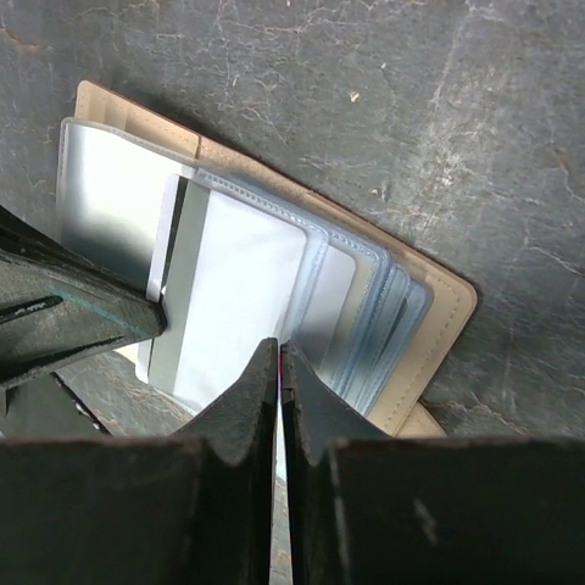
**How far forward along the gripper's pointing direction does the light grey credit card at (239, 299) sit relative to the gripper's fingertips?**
About 0.7 in

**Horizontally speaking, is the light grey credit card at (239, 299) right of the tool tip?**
Nope

